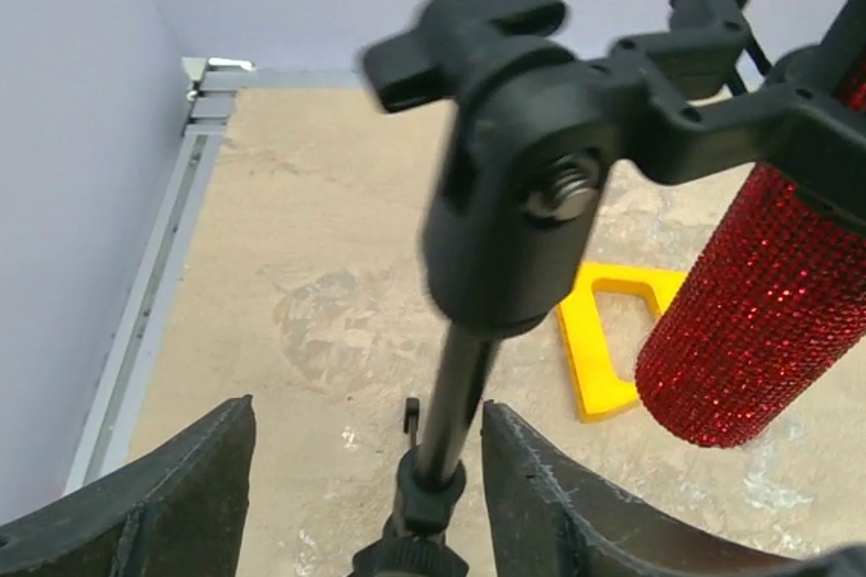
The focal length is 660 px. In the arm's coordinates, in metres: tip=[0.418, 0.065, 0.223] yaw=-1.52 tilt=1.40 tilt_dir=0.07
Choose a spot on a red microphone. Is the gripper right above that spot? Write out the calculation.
Red microphone: at (792, 287)
Spot straight below the gripper: (425, 575)
Offset right in the image: about 0.091 m
Offset up in the image: about 0.017 m
Image right, in the arm's axes = (cos(yaw), sin(yaw)) = (cos(-1.52), sin(-1.52)) = (0.051, -0.999)
Image up, in the arm's axes = (-sin(yaw), cos(yaw)) = (0.999, 0.051)
Move = offset right * image right + offset up * image up = 0.091 * (0.051, -0.999) + 0.017 * (0.999, 0.051) = (0.022, -0.090) m
Goal = tip + move = (0.418, 0.065) + (0.022, -0.090) = (0.440, -0.025) m
Length of the move = sqrt(0.022^2 + (-0.090)^2) = 0.093 m
Lined up (within 0.02 m)? 0.093 >= 0.02, so no
